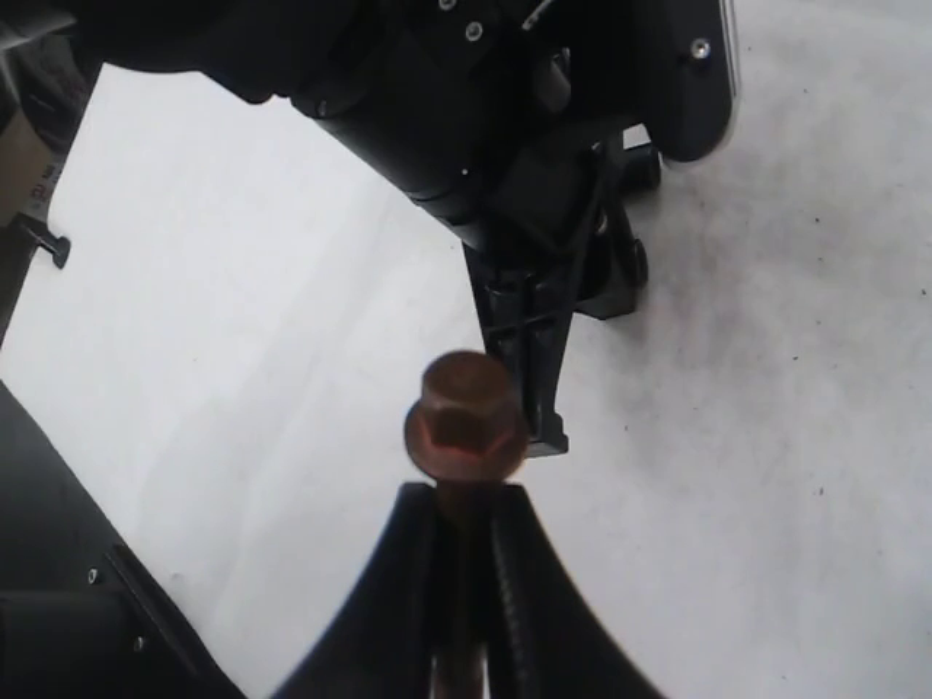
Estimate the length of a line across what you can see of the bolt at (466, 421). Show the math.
True span ~ 1.8 cm
Endpoints: (464, 484), (469, 352)
Apparent span = sqrt((469 - 464)**2 + (484 - 352)**2) = 132 px
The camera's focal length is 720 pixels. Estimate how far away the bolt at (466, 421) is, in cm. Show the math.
Depth = focal length * true span / apparent span = 720 * 1.8 / 132 = 9.8 cm
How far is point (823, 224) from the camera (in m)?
0.288
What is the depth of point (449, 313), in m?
0.382
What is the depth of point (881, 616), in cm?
25.4
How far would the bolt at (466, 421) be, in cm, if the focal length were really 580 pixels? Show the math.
Depth = focal length * true span / apparent span = 580 * 1.8 / 132 = 7.9 cm
